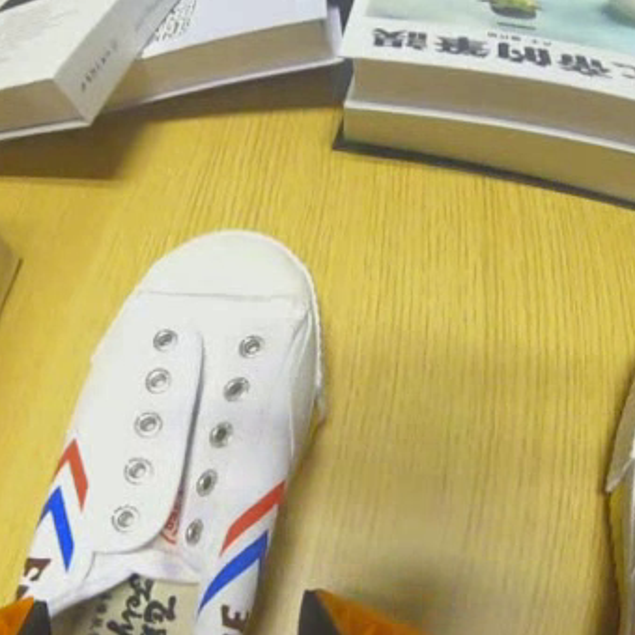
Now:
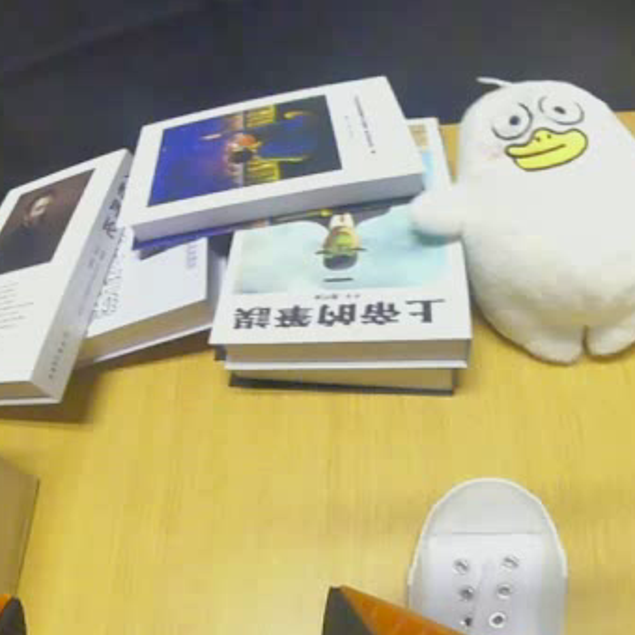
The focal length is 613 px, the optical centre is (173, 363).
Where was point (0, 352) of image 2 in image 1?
[15, 62]
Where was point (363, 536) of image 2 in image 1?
[540, 368]
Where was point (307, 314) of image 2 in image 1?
[481, 47]
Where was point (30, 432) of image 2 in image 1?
[33, 191]
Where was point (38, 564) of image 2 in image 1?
[7, 373]
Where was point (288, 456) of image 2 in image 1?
[423, 246]
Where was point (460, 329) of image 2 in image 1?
out of view
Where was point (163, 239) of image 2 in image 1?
out of view
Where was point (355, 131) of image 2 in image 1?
out of view
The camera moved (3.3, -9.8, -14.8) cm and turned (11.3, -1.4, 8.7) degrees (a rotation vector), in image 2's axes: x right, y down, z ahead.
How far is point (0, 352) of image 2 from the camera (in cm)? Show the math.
Same point in image 1: (15, 62)
Lens distortion: too large to triangulate
Depth: about 46.1 cm
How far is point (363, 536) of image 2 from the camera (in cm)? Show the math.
Same point in image 1: (540, 368)
Lens distortion: too large to triangulate
Depth: about 35.1 cm
